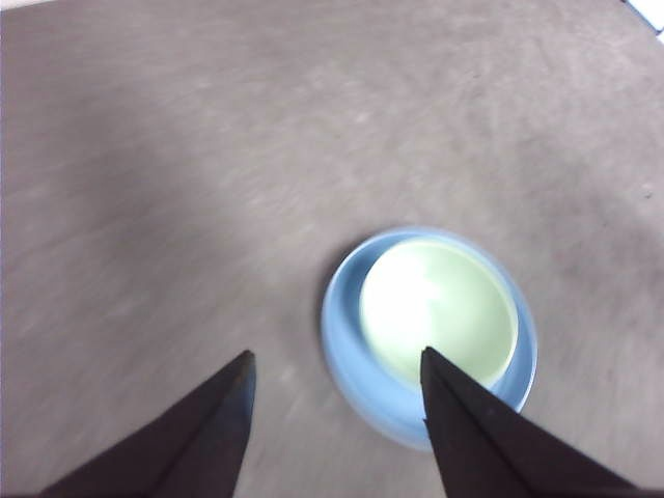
The range offset of the point at column 473, row 40 beyond the green bowl at column 438, row 309 is 19.2 cm.
The segment joining the green bowl at column 438, row 309 and the blue plate at column 342, row 333 has a length of 10.2 cm.
The range from the camera to the blue plate at column 342, row 333 is 41.7 cm.
The range from the camera to the point at column 327, row 223 is 47.3 cm.
